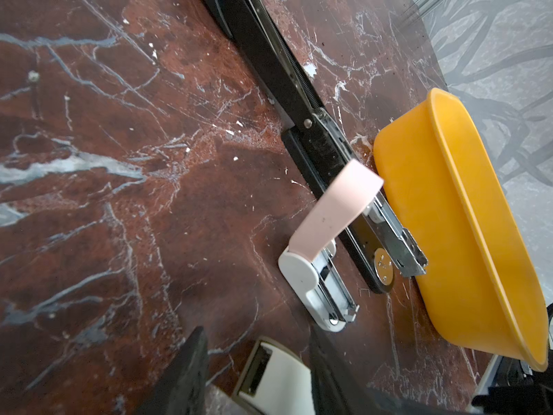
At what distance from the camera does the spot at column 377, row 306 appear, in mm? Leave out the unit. 202
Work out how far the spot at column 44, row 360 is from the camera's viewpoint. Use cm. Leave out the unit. 7.4
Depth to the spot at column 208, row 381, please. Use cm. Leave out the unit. 10.6
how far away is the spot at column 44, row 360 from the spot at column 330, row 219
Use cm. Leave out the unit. 11.7
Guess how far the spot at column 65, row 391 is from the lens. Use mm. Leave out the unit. 76
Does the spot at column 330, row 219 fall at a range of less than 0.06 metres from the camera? no
